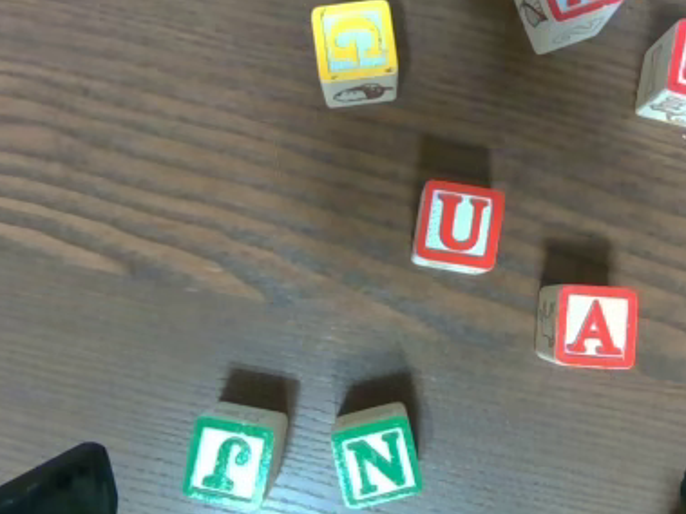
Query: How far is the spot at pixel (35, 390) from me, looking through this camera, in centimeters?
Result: Depth: 25.5 cm.
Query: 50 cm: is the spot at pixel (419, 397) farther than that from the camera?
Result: no
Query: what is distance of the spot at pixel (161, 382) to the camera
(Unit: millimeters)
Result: 251 mm, roughly.
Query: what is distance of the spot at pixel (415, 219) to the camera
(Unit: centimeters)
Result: I'd estimate 25.0 cm.
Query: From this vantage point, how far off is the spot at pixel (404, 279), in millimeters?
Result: Its depth is about 248 mm.
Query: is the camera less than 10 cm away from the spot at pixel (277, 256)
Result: no
